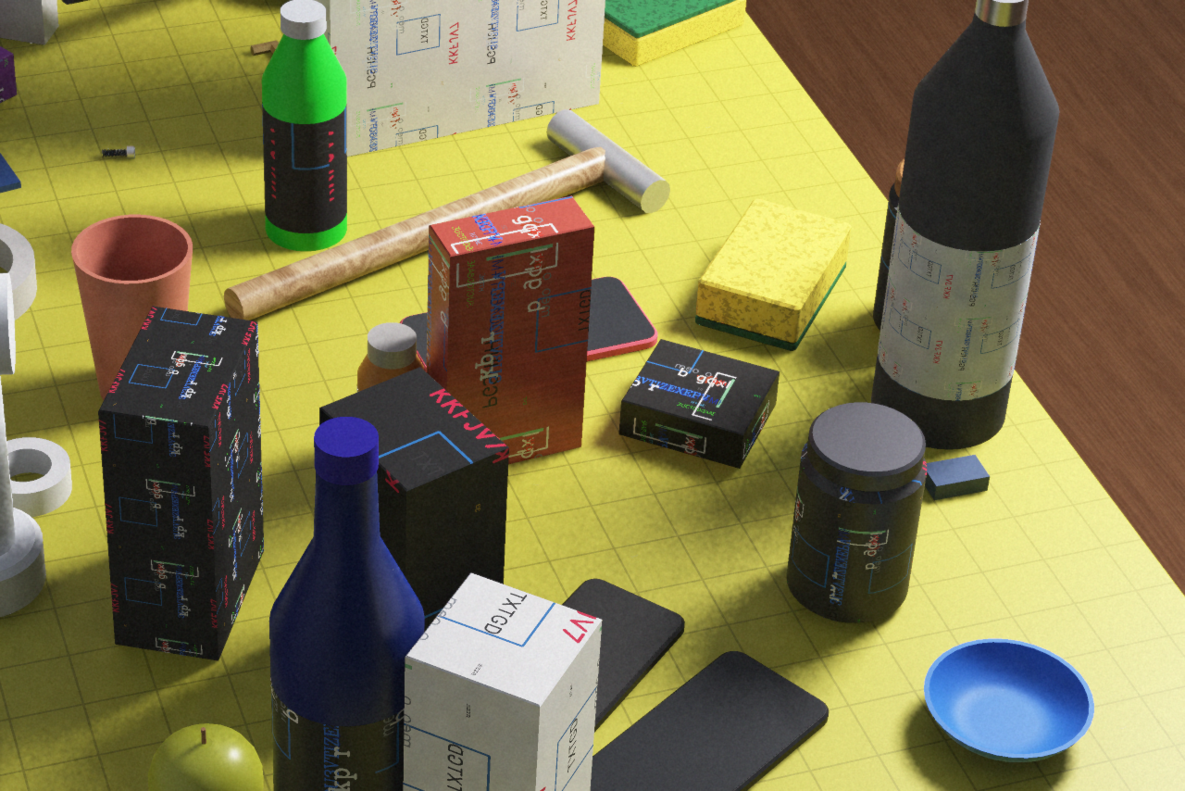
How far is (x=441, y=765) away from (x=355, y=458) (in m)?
0.178

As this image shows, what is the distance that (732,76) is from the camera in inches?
85.53

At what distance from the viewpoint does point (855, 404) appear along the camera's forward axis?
1.668m

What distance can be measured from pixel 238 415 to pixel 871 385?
0.472 meters

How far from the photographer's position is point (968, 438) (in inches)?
71.86

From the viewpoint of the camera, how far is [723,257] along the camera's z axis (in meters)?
1.920

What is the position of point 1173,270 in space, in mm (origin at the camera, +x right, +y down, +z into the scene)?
(638, -137, 3136)

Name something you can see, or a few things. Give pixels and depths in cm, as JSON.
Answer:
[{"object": "box", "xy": [514, 320], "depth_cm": 172.4}]

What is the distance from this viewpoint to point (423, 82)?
2049 mm

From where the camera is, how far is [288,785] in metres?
1.436

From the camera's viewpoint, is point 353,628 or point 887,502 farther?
point 887,502

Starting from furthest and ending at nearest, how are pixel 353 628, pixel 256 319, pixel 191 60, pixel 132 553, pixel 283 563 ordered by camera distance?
pixel 191 60, pixel 256 319, pixel 283 563, pixel 132 553, pixel 353 628

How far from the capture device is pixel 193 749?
1.506 m

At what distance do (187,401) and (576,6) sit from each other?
2.056 ft

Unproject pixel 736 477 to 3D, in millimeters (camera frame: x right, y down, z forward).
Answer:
(90, 52, 1795)

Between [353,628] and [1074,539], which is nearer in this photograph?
[353,628]

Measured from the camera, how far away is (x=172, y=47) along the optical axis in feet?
7.103

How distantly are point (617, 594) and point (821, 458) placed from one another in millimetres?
155
